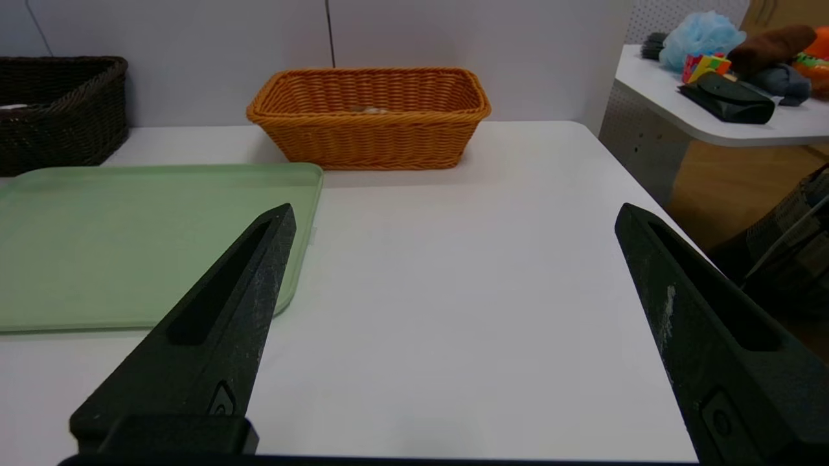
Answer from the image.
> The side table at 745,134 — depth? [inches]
Around 25.7 inches.
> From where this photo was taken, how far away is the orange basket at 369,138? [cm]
It's about 50.6 centimetres away.
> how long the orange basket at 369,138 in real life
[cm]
Maybe 26.8 centimetres.
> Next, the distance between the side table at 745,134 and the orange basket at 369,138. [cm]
Roughly 59.1 centimetres.
